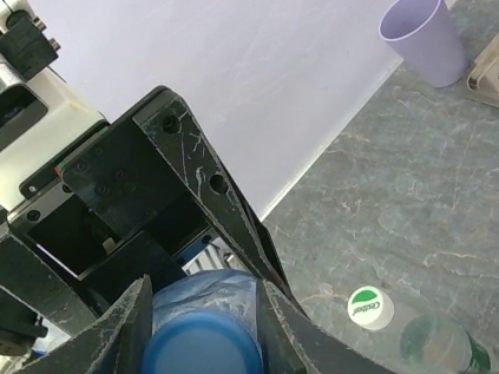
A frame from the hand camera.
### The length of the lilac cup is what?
In the real world, the longest dimension of the lilac cup is about 0.141 m.

